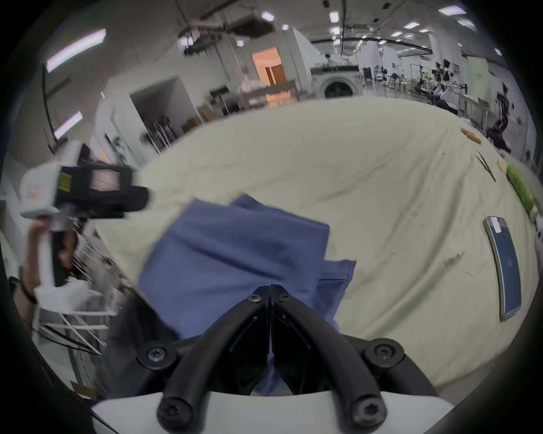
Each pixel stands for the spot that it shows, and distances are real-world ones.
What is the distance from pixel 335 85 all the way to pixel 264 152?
1.908 meters

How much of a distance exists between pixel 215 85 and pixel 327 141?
692.9 centimetres

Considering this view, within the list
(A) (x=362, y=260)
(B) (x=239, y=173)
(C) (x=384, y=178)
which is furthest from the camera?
(B) (x=239, y=173)

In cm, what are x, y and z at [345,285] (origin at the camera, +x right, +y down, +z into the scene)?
(7.6, 7.0, 14.6)

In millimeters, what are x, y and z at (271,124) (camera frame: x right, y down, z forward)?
(-1, -356, 553)

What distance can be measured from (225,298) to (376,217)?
8.19 inches

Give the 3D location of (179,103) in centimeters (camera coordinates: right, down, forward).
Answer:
(-326.0, -404.7, 413.4)

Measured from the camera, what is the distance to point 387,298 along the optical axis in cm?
11.0

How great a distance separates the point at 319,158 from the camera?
0.291m

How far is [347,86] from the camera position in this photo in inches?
52.57

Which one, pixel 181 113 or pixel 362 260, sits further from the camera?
pixel 181 113

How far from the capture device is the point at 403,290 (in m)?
0.107

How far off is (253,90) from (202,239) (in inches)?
87.59

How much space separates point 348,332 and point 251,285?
115mm

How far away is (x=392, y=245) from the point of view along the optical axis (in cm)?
14.0

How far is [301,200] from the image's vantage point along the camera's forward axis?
226 millimetres

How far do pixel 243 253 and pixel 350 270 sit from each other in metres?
0.127

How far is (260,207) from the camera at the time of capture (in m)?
0.217

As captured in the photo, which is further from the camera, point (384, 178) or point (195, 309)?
point (384, 178)

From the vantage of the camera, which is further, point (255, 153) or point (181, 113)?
point (181, 113)

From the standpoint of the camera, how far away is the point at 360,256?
14.7 centimetres

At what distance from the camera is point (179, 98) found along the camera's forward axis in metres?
3.991

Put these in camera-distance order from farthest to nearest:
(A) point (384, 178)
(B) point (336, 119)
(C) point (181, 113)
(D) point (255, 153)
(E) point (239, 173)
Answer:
(C) point (181, 113), (B) point (336, 119), (D) point (255, 153), (E) point (239, 173), (A) point (384, 178)
